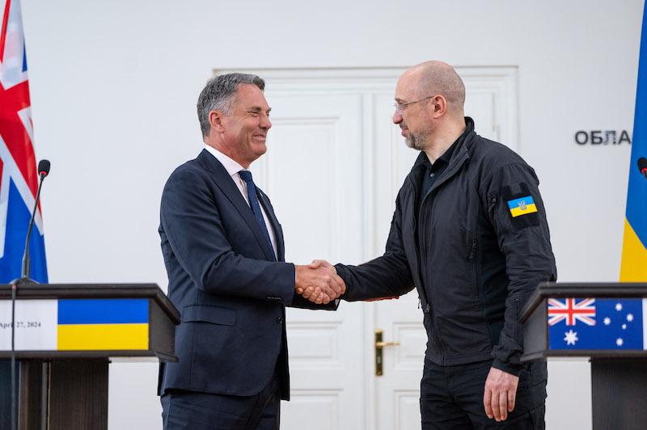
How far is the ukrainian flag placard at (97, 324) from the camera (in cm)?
209.8
